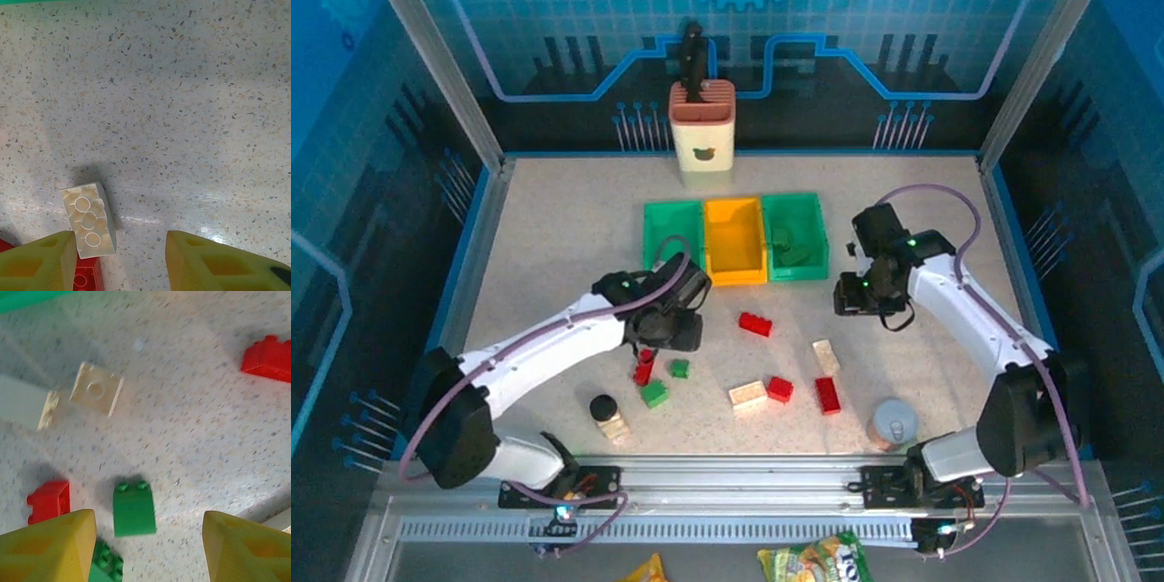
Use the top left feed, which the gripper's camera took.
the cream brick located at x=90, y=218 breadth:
35 mm
